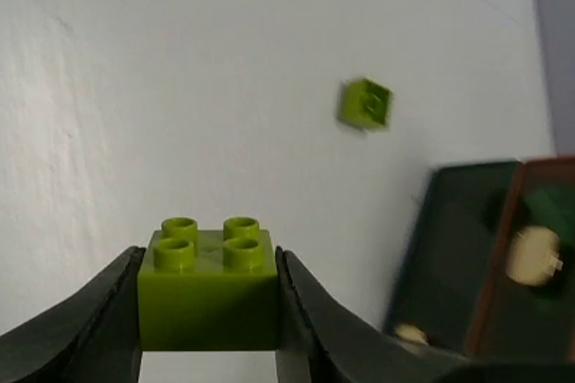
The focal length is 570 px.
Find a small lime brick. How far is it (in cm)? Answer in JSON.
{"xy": [365, 100], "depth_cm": 43.1}
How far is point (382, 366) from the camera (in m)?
0.07
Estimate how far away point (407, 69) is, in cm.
48.1
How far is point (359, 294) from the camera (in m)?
0.45
